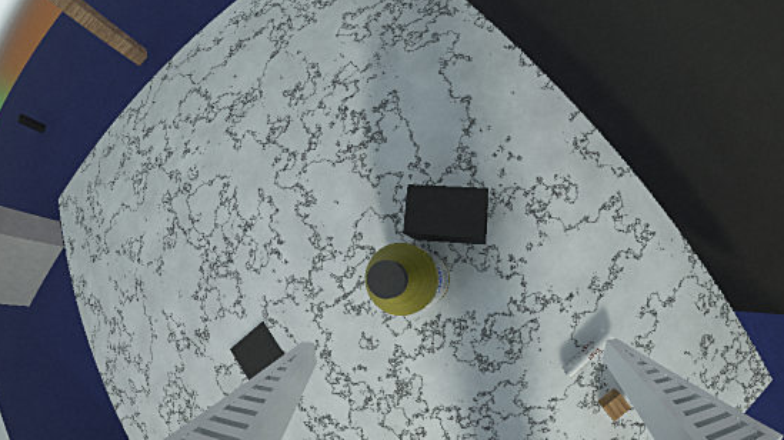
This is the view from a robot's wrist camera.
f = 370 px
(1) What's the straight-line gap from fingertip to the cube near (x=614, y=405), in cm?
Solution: 34.7 cm.
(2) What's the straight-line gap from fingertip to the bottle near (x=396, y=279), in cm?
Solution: 16.7 cm.
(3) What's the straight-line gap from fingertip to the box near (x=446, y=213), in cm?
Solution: 25.8 cm.
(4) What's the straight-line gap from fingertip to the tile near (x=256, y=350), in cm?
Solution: 43.4 cm.
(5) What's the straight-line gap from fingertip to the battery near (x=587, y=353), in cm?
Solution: 32.1 cm.
